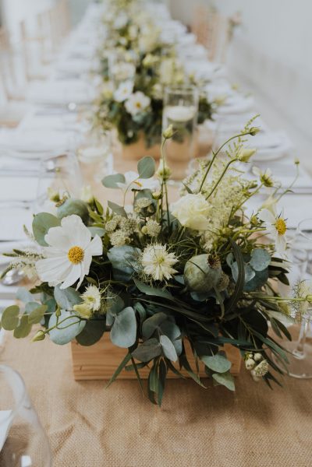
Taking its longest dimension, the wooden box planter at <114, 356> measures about 10 in.
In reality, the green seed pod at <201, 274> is 2 in wide.
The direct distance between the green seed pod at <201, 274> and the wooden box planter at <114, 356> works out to 9 in.
